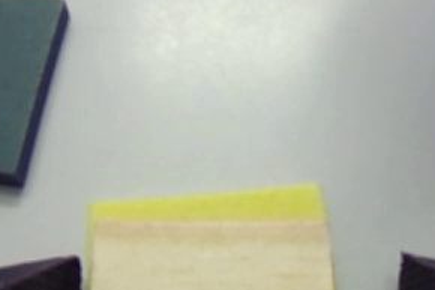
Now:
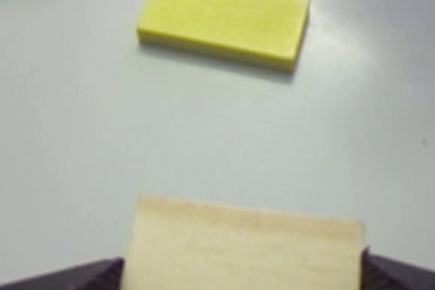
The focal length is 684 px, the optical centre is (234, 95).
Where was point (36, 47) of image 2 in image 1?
out of view
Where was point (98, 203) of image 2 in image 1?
out of view
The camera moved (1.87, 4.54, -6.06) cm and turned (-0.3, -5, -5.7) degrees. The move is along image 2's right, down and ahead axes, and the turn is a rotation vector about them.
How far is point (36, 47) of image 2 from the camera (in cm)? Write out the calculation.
In image 1: out of view, so can't triangulate
Depth ≈ 18.1 cm
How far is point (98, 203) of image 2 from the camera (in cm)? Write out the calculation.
In image 1: out of view, so can't triangulate
Depth ≈ 15.7 cm
